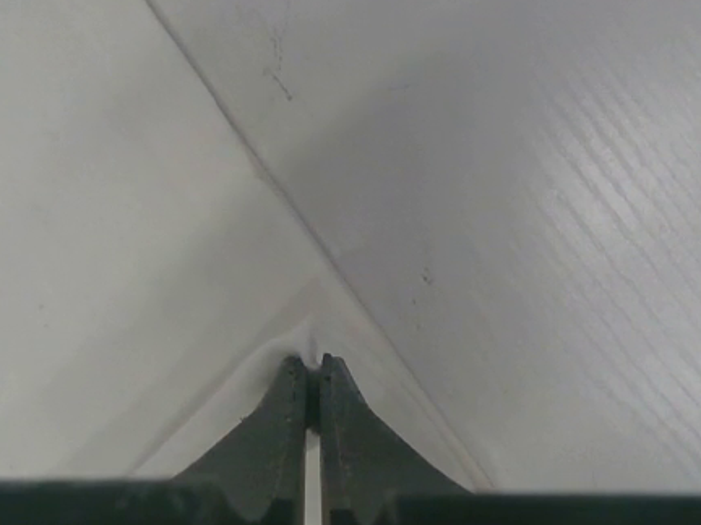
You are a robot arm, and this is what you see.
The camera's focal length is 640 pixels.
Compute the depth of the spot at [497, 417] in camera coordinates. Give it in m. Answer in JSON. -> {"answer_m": 0.179}
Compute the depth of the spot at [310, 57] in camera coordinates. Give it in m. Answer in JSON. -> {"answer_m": 0.171}
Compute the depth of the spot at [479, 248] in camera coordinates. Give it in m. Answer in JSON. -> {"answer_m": 0.171}
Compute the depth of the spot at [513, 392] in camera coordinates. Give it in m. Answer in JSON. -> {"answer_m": 0.177}
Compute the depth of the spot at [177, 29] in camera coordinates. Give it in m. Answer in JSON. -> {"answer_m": 0.177}
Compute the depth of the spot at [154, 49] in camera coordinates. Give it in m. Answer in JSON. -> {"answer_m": 0.180}
